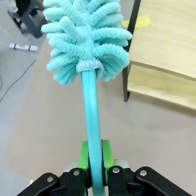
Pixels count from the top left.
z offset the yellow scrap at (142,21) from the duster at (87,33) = 16cm
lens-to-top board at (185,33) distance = 25cm
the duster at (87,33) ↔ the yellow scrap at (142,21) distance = 20cm
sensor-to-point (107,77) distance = 13cm
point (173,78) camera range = 41cm
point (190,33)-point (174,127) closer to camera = point (190,33)
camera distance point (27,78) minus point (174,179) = 120cm
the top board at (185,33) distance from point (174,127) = 37cm
